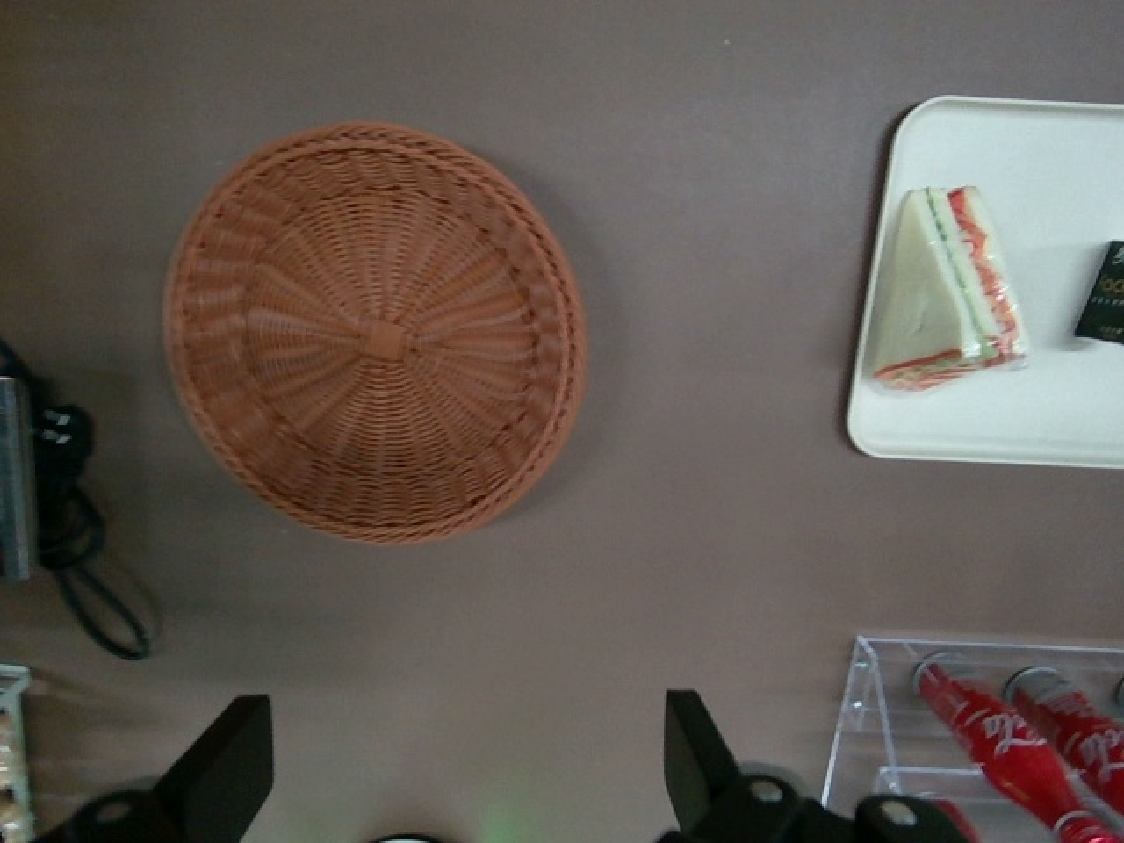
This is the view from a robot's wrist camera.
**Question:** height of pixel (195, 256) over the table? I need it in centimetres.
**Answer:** 4.7cm

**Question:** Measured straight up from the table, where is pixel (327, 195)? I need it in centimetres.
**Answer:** 2.2cm

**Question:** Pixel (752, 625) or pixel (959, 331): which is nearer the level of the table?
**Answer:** Pixel (752, 625)

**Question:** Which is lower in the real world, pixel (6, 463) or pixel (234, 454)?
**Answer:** Pixel (234, 454)

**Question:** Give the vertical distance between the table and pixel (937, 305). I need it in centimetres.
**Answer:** 5.8cm

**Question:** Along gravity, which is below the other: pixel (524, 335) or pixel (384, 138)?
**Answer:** Pixel (524, 335)

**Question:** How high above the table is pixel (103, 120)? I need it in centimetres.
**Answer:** 0.0cm

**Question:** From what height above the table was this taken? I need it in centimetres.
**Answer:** 52.6cm

